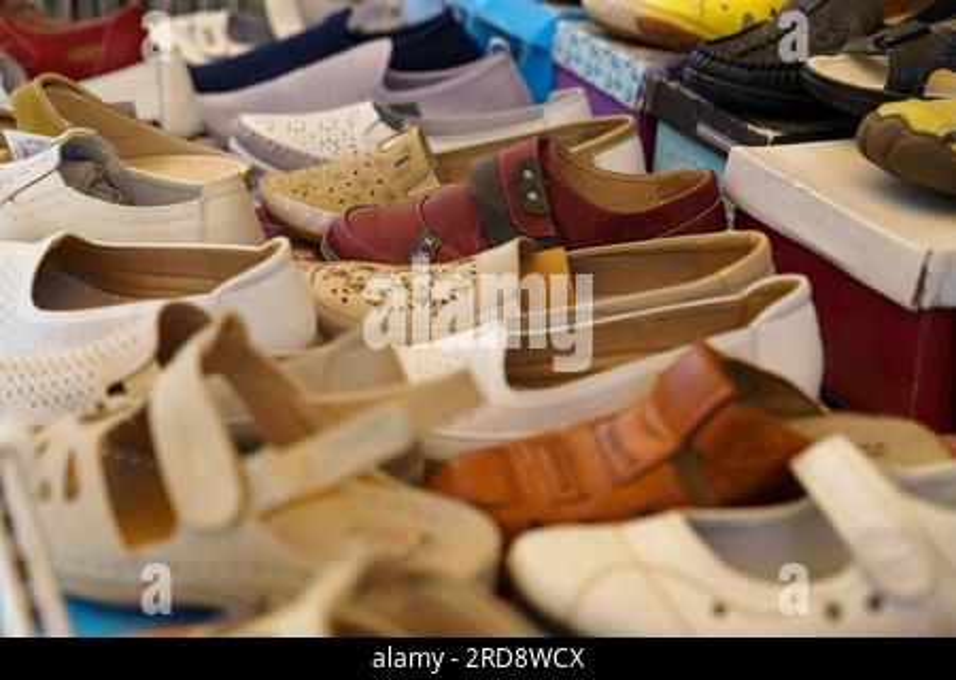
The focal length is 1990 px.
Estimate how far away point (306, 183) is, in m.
1.337
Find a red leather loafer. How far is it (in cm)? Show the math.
Location: (532, 211)
Opposite edges: (328, 232), (719, 190)
Apparent size = √((719 - 328)² + (232 - 190)²) = 393 px
Physical size ≈ 23.3 cm
Distance from the camera = focal length × physical size / apparent size = 1990 × 23.3 / 393 = 118.0 cm
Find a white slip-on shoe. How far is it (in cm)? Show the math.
Location: (243, 485)
Opposite edges: (30, 485), (476, 511)
Apparent size = √((476 - 30)² + (511 - 485)²) = 447 px
Physical size ≈ 19.8 cm
Distance from the camera = focal length × physical size / apparent size = 1990 × 19.8 / 447 = 88.1 cm
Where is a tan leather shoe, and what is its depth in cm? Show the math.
Location: (515, 258)
Opposite edges: (315, 296), (770, 262)
Apparent size = √((770 - 315)² + (296 - 262)²) = 456 px
Physical size ≈ 25.5 cm
Distance from the camera = focal length × physical size / apparent size = 1990 × 25.5 / 456 = 111.3 cm
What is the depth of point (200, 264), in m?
1.108
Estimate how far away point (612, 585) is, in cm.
85.1
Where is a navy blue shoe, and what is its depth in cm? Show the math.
Location: (334, 41)
Opposite edges: (190, 71), (468, 37)
Apparent size = √((468 - 190)² + (71 - 37)²) = 280 px
Physical size ≈ 24.5 cm
Distance from the camera = focal length × physical size / apparent size = 1990 × 24.5 / 280 = 174.1 cm
